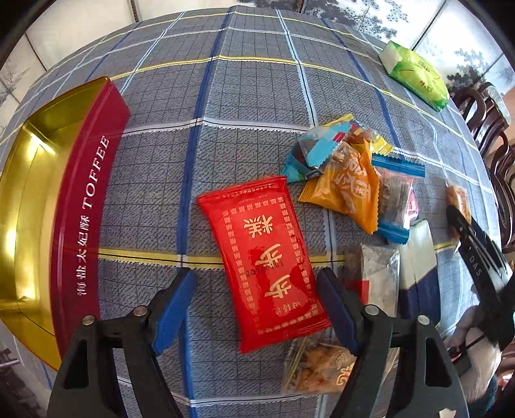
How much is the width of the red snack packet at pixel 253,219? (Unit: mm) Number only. 50
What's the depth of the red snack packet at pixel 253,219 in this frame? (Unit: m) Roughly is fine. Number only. 0.12
